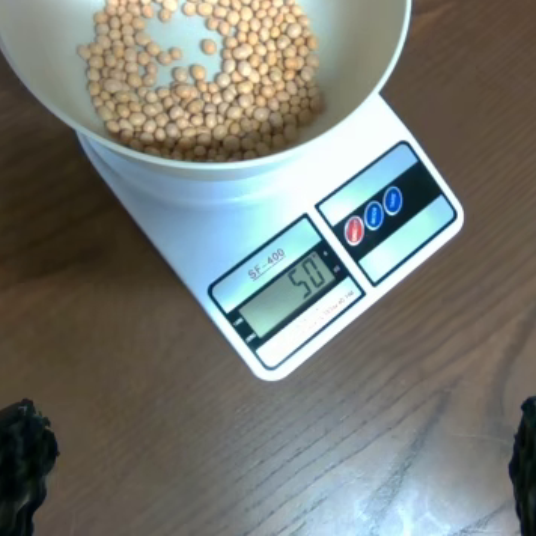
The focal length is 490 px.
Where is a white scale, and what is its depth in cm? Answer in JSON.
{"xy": [288, 244], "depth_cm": 26.0}
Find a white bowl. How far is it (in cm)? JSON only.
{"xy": [39, 23], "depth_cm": 20.6}
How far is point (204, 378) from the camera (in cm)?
26.2
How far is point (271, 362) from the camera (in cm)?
25.4
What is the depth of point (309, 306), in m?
0.261
